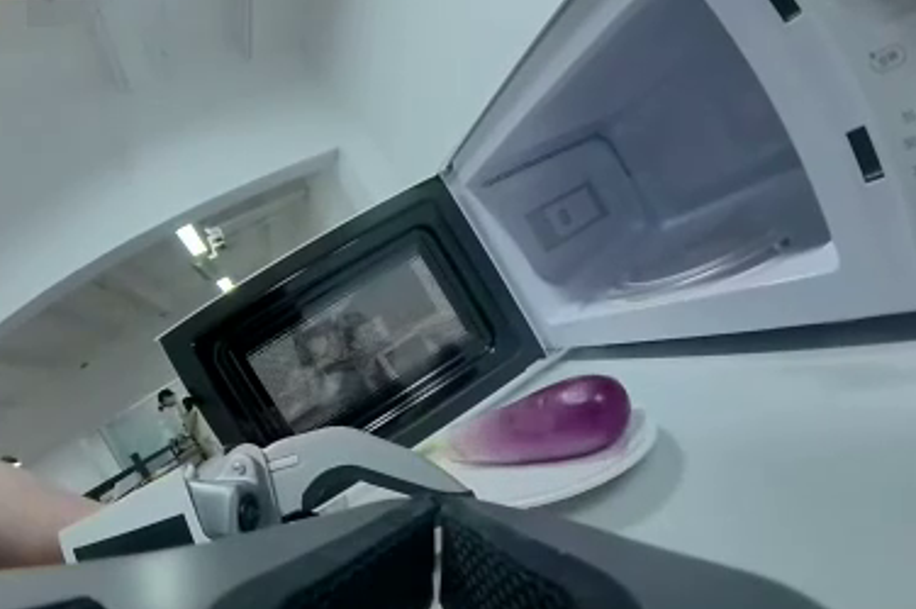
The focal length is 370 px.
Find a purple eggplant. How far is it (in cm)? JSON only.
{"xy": [566, 420], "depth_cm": 20.5}
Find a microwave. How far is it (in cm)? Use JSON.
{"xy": [649, 164], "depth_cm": 44.7}
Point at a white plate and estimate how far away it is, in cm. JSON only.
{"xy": [605, 464], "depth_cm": 18.8}
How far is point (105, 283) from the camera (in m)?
3.17
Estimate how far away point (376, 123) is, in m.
2.24
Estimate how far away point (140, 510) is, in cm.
11.8
